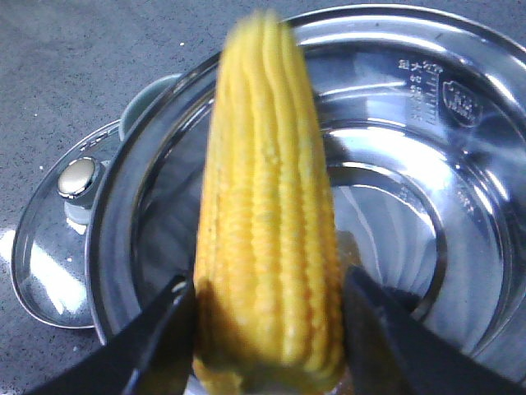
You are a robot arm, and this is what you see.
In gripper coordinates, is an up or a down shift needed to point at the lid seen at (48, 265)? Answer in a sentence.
Shift down.
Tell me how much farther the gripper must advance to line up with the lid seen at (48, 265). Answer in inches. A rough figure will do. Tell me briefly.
9 inches more.
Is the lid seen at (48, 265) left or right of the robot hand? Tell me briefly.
Should be left.
